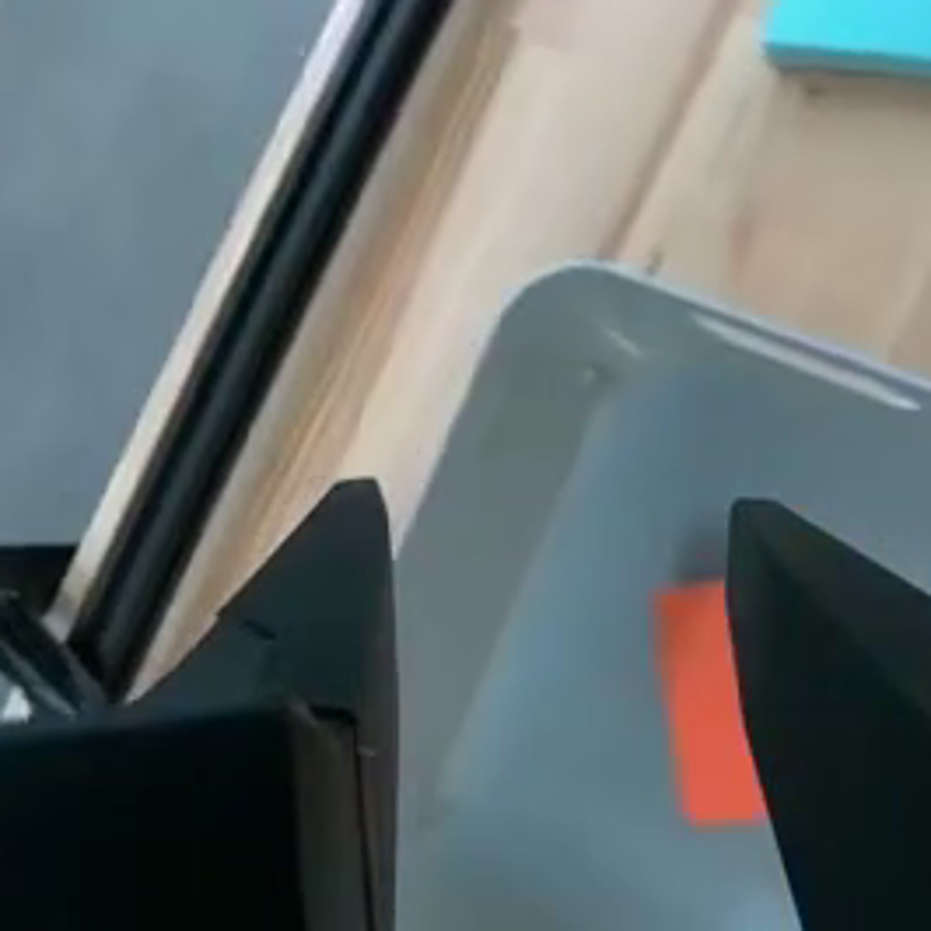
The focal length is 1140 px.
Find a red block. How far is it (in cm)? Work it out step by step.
Position in the image: (708, 708)
Edge pixels: (680, 582), (725, 822)
Apparent size = √((725 − 680)² + (822 − 582)²) = 244 px
Physical size ≈ 6.2 cm
Depth = focal length × physical size / apparent size = 1140 × 6.2 / 244 = 29.0 cm
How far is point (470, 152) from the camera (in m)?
0.380
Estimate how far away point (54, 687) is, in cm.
37.3
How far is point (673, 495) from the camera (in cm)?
33.6
